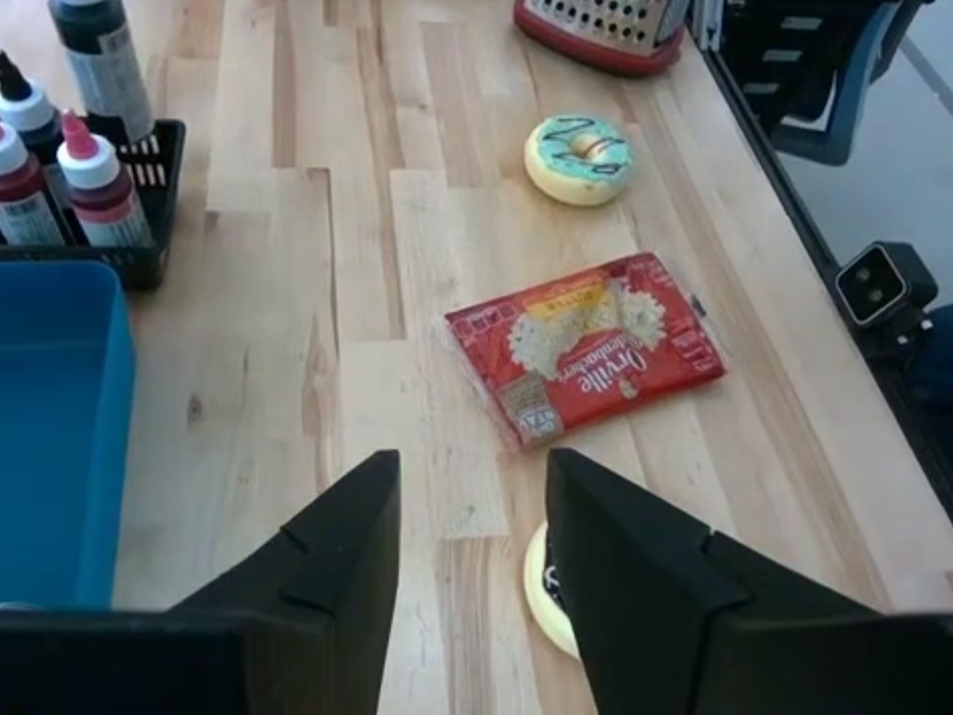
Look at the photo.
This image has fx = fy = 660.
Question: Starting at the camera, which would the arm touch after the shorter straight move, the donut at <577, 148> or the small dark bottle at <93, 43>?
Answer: The small dark bottle

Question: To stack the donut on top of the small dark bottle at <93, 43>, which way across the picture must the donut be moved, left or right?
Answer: Left

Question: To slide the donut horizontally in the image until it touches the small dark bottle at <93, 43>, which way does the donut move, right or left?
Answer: Left

